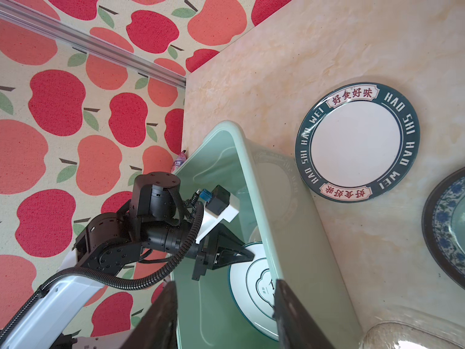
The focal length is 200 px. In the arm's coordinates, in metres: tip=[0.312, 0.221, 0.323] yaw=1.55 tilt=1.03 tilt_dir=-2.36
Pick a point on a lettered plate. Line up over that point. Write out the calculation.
Lettered plate: pixel (356, 144)
Where the gripper would land: (391, 242)
Error right in the image ≈ -0.029 m
Error up in the image ≈ 0.142 m
Image right, in the arm's axes = (cos(yaw), sin(yaw)) = (cos(1.55), sin(1.55)) = (0.021, 1.000)
Image up, in the arm's axes = (-sin(yaw), cos(yaw)) = (-1.000, 0.021)
Move = error right × image right + error up × image up = -0.029 × (0.021, 1.000) + 0.142 × (-1.000, 0.021) = (-0.143, -0.026) m
Target = tip + move = (0.312, 0.221) + (-0.143, -0.026) = (0.169, 0.195) m
Distance to move = √((-0.143)² + (-0.026)²) = 0.145 m
Lined up already (within 0.02 m)? 0.145 ≥ 0.02, so no
